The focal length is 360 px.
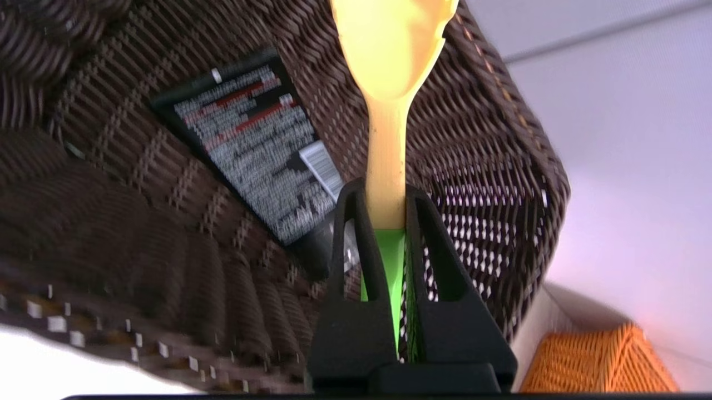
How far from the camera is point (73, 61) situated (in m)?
0.167

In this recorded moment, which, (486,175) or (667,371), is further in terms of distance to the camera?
(667,371)

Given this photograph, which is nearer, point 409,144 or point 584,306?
point 409,144

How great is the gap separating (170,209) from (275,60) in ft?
0.340

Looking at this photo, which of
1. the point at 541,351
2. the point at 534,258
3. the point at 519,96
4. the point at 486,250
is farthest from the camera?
the point at 541,351

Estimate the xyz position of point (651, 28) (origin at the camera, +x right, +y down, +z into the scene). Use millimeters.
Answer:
(123, -72, 147)

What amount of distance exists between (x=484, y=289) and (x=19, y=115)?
10.43 inches

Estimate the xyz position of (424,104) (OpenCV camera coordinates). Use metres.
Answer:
(0.044, -0.062, 0.227)

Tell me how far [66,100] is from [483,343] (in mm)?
203

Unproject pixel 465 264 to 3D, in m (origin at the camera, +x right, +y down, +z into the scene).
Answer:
(0.080, 0.045, 0.260)

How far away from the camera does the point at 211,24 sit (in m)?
0.202

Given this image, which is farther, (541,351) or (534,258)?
(541,351)

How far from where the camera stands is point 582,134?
21.2cm

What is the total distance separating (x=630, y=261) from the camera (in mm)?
297

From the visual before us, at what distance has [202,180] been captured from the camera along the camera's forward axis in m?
0.202

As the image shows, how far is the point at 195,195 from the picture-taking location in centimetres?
20.1

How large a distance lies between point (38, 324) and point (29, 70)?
0.367ft

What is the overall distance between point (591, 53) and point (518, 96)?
41 millimetres

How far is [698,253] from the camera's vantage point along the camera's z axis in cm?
24.8

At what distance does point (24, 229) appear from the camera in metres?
0.114

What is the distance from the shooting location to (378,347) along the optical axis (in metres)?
0.074

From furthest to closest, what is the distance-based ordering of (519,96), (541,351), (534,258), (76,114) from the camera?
(541,351)
(534,258)
(519,96)
(76,114)

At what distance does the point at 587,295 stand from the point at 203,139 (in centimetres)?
41.6
